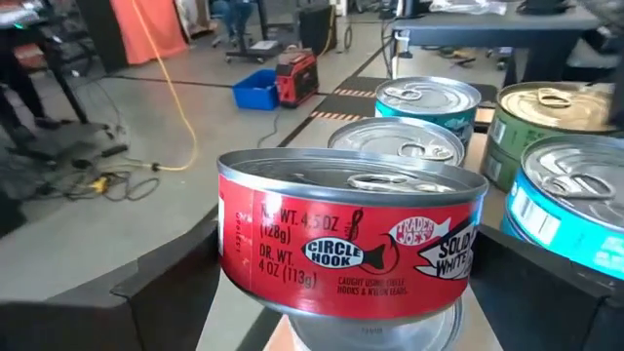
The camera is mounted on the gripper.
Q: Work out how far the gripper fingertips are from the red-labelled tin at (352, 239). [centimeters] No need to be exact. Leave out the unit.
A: 4
